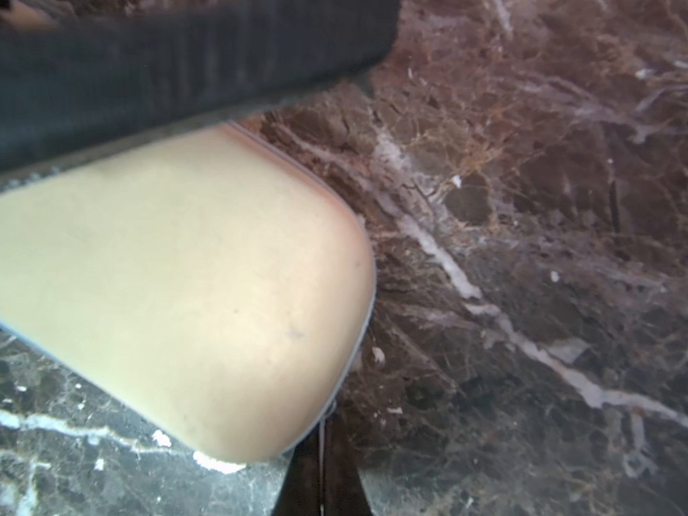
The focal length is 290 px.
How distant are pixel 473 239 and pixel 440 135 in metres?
0.037

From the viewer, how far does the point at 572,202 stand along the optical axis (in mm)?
112

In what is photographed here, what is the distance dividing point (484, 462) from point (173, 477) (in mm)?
117

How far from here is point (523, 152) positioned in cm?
11.2

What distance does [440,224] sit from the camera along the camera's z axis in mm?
110

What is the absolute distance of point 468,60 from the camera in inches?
4.41

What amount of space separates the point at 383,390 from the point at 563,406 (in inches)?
2.50

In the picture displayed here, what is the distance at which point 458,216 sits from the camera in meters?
0.110

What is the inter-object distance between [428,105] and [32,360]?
0.587ft

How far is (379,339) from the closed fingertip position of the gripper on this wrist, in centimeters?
3.3

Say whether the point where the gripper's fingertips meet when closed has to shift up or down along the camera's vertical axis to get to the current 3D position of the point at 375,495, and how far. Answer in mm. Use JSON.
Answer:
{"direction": "down", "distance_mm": 28}

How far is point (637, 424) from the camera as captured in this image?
11.1 cm

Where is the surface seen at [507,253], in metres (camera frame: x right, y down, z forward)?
(0.058, -0.001, 0.111)

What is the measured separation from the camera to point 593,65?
11.3 cm

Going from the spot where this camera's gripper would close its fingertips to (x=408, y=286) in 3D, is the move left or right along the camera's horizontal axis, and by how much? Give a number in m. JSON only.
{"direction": "right", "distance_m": 0.027}

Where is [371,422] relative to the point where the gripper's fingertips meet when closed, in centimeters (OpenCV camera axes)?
(1.4, 0.3, 1.4)

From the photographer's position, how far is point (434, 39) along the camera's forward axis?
0.367 feet

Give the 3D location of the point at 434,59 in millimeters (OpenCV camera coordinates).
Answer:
(32, -68, 112)

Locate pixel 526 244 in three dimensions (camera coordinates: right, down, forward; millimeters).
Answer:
(65, -4, 111)

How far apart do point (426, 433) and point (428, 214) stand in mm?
74

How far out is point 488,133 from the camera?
0.112 metres

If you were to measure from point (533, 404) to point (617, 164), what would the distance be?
0.085 meters
